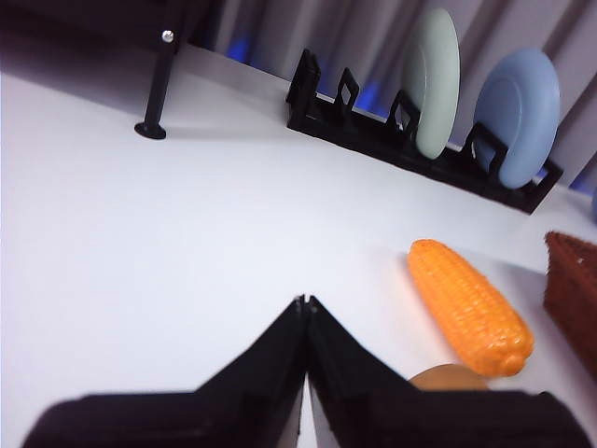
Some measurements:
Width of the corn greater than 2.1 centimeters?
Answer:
yes
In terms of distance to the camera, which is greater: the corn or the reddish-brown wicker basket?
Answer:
reddish-brown wicker basket
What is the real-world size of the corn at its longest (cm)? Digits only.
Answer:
13.2
